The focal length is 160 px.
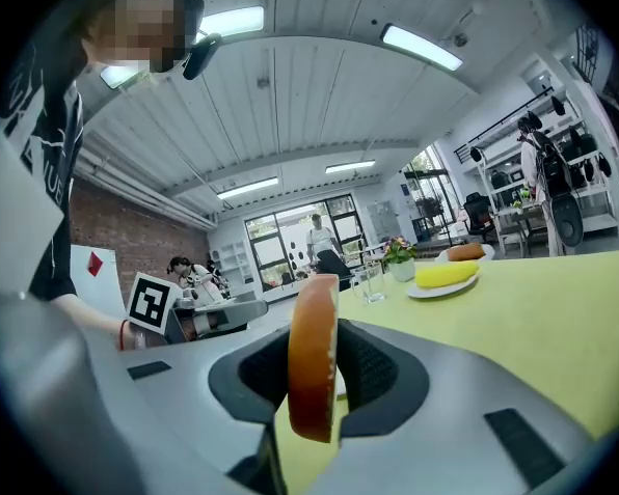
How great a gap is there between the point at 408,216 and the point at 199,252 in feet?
19.590

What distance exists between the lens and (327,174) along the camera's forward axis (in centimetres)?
389.2

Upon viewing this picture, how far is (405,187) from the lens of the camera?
4.236 meters

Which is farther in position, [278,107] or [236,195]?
[236,195]

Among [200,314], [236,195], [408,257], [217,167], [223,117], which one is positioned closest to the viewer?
[200,314]

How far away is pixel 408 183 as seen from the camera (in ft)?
13.867

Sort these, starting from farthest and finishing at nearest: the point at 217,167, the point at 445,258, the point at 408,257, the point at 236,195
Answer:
the point at 236,195, the point at 217,167, the point at 445,258, the point at 408,257

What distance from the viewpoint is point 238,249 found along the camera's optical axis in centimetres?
405.9

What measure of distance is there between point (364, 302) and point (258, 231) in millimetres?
4323

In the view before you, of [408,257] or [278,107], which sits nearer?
[408,257]

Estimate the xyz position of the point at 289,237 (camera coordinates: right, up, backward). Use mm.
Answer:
(-600, 305, -4578)

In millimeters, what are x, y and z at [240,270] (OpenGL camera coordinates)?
(-1875, -623, -4055)

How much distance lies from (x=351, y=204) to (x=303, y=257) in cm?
218.5

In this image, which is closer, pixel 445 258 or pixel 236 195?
pixel 445 258

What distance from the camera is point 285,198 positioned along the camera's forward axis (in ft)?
14.362

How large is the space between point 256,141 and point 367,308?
2.701 metres

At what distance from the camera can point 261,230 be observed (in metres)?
4.409

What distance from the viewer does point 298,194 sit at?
4413 millimetres

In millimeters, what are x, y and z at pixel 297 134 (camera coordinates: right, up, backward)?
(-214, 1833, -2191)

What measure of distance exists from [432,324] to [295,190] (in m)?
4.555

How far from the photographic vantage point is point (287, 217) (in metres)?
4.494

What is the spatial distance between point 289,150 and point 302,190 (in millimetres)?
1874

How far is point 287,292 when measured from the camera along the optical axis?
4.464 metres
